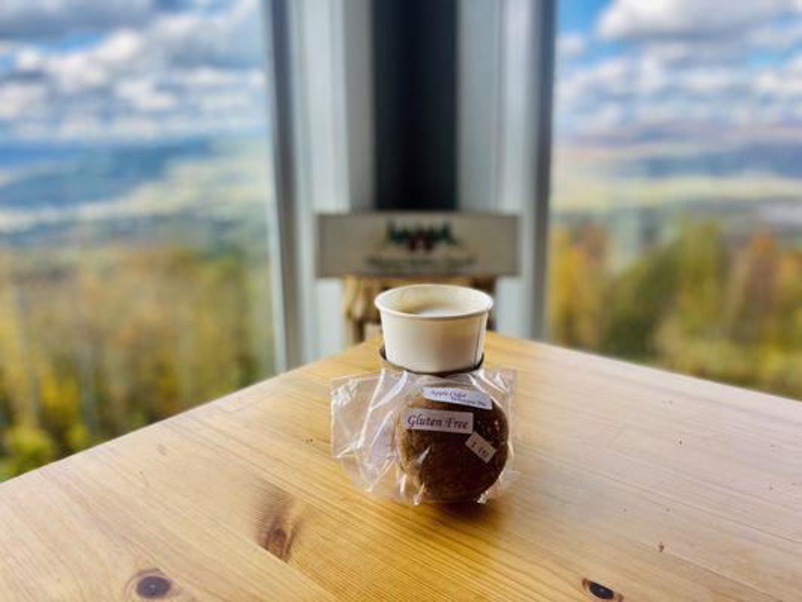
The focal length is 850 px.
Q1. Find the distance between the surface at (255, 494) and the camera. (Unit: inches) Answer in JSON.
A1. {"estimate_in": 23.5}

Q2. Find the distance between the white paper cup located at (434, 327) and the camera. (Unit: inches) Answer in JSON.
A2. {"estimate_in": 23.9}

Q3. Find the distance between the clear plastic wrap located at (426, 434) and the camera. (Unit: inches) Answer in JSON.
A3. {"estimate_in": 22.6}

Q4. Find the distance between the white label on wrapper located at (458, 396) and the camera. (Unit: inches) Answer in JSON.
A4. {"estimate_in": 22.8}

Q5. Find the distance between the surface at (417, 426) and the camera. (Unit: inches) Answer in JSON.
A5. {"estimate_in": 22.6}

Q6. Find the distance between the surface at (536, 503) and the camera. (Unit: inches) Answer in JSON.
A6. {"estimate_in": 23.0}

